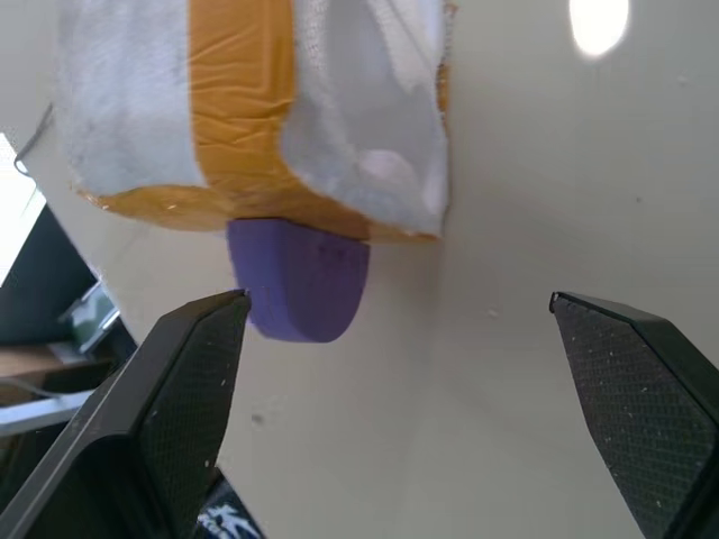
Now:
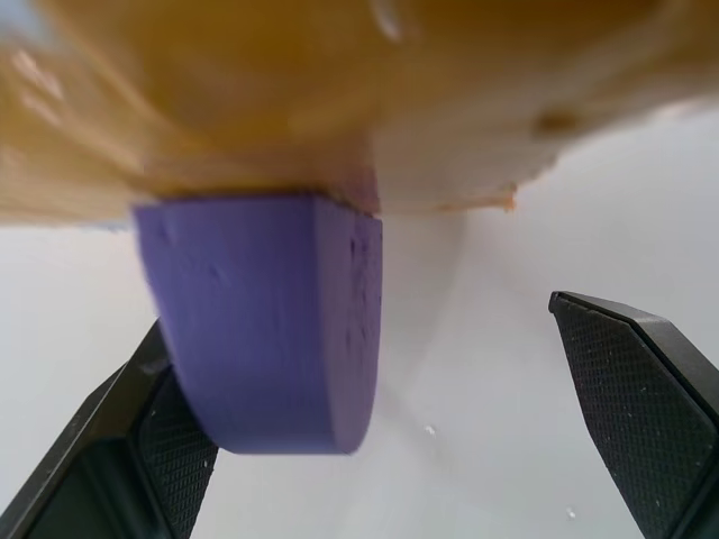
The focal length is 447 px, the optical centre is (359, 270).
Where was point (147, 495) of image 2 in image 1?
on the gripper
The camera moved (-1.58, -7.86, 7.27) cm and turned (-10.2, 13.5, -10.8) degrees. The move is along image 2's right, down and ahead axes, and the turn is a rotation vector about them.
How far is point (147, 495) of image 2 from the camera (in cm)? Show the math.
In image 1: it moves with the camera, so can't triangulate
Depth by eye ≈ 6.3 cm
